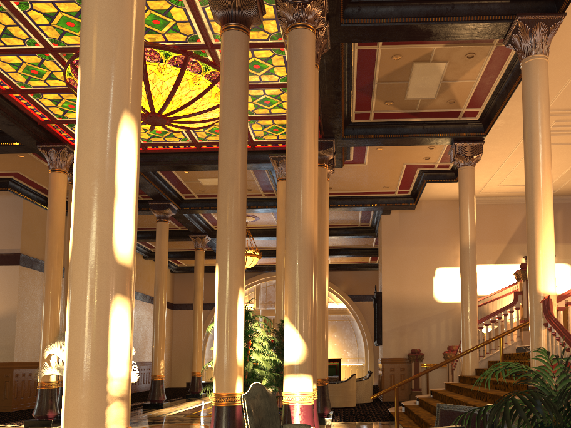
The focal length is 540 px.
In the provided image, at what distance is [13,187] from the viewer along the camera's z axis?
15765 millimetres

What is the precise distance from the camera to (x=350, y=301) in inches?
1085

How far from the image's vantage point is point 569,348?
19.1 feet

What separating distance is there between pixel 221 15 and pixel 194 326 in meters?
14.0

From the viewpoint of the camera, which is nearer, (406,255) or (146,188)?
(146,188)

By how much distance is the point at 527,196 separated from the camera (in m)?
7.25

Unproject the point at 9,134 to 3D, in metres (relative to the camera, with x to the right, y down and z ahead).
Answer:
(-5.55, -1.52, 11.98)

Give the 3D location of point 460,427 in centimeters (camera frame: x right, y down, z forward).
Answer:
(97, 115, 277)

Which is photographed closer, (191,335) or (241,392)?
(241,392)

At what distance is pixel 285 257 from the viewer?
6514 millimetres

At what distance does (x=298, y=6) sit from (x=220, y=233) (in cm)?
292

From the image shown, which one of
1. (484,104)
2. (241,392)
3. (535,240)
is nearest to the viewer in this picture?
(241,392)

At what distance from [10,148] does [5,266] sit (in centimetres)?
458

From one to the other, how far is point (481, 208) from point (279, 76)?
31.3 ft

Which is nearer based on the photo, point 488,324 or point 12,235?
point 488,324

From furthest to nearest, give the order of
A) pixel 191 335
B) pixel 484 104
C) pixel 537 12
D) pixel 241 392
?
pixel 191 335
pixel 484 104
pixel 537 12
pixel 241 392

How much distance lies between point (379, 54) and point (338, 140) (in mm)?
2847

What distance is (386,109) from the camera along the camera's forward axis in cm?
1111

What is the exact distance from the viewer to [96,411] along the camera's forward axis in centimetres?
283

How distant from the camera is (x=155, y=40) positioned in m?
9.13

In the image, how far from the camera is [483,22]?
25.8 feet

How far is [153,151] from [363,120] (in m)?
4.99

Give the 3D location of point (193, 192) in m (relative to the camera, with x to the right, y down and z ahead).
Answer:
(-2.67, -0.58, 16.46)
